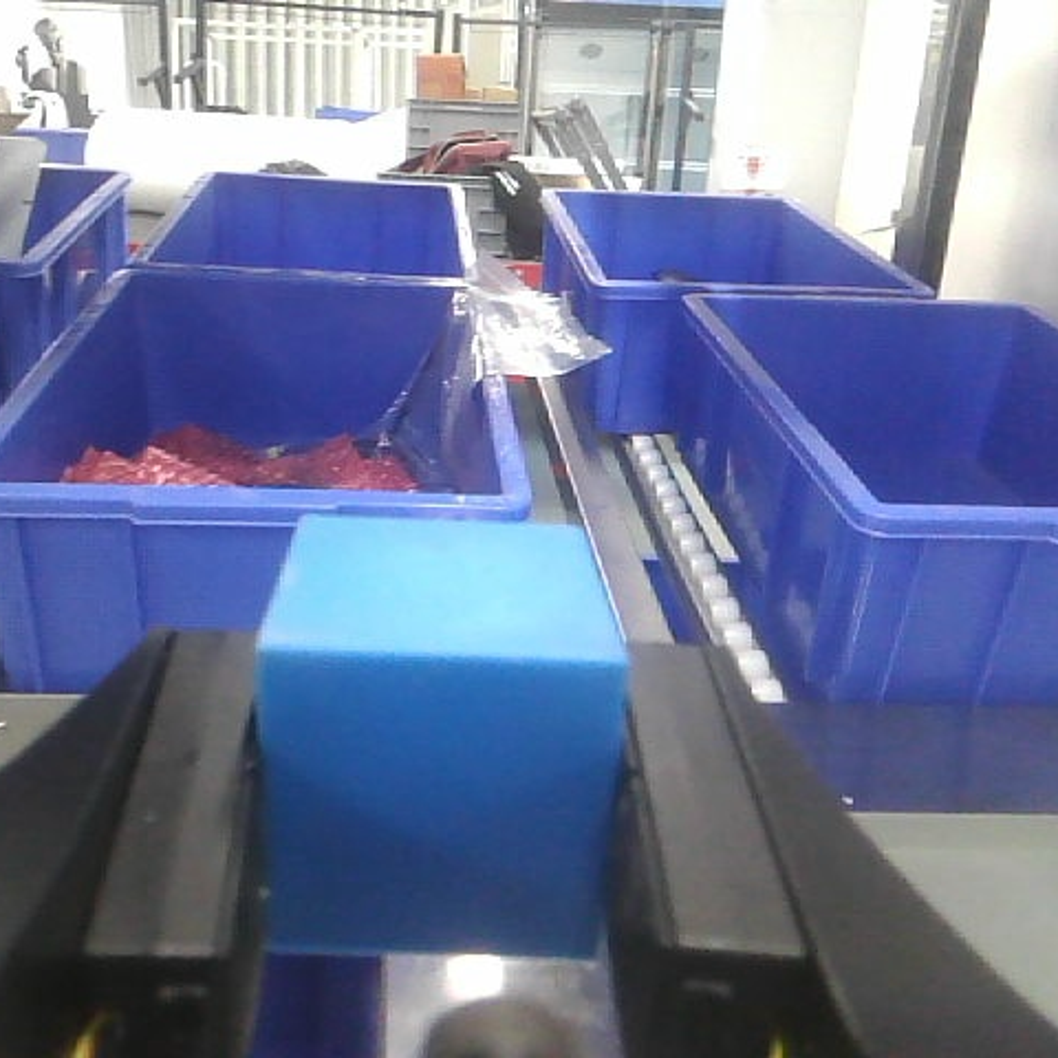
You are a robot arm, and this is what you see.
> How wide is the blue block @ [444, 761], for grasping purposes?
Just about 3.3 cm.
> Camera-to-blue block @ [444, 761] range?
It's 10.0 cm away.
